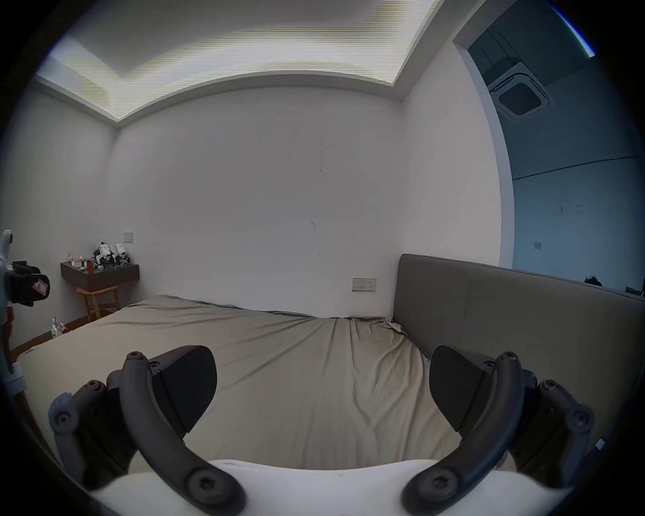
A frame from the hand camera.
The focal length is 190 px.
The camera's distance to the spot at pixel (462, 201) comes out to seventy-four centimetres.
In this image, the depth of the spot at pixel (242, 229) is roughly one hundred twenty-seven centimetres.
Between the spot at pixel (462, 201) and the spot at pixel (330, 184), the distance is eighty-five centimetres.
